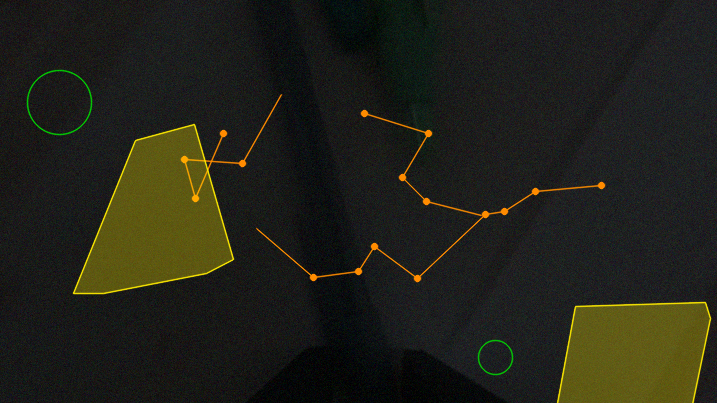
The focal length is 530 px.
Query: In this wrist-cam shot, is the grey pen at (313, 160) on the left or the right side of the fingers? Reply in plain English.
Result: left
